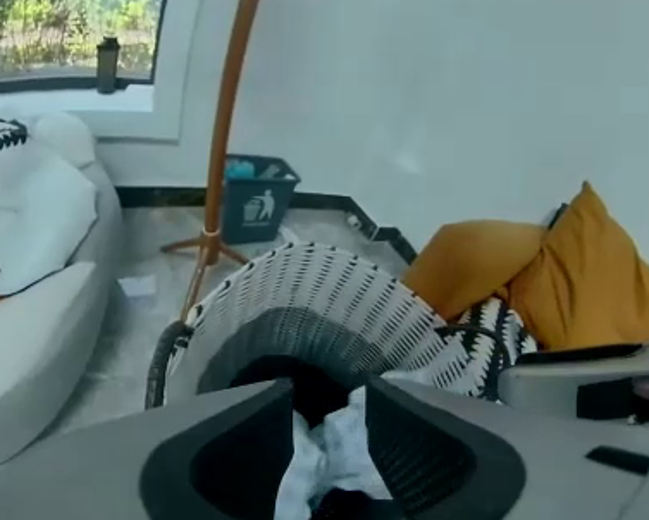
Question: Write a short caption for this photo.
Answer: Gripper holding cloth above a woven basket

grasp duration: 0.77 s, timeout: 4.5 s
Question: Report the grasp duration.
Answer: 0.77 s

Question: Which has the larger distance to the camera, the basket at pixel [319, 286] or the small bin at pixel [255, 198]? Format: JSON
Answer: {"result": "small bin"}

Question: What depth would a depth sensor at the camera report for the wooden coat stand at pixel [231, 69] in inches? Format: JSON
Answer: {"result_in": 14.6}

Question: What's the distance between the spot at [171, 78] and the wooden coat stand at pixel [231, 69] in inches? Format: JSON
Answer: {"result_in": 18.7}

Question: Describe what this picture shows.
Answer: A gripper holds whitish cloth over a black and white woven basket in a room with a white sofa, a wooden pole stand, a dark bin and mustard cushions.

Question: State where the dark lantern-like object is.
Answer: It is on the windowsill, in front of the window.

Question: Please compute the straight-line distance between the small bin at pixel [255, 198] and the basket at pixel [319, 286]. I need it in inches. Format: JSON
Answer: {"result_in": 19.0}

